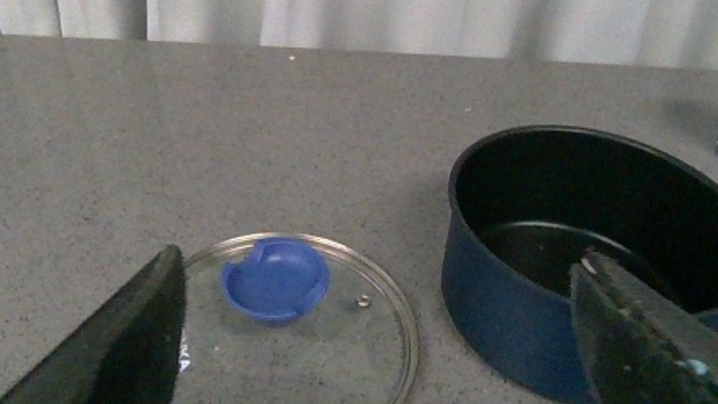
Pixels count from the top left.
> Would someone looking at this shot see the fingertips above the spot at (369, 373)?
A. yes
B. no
A
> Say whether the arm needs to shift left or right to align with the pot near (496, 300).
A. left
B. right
B
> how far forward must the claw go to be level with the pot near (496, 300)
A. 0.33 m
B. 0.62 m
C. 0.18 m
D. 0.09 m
C
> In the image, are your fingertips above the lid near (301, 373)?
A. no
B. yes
B
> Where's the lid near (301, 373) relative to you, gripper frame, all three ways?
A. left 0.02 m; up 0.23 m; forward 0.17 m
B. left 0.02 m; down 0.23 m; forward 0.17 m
B
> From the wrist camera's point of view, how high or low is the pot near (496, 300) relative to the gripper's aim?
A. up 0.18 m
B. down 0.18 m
B
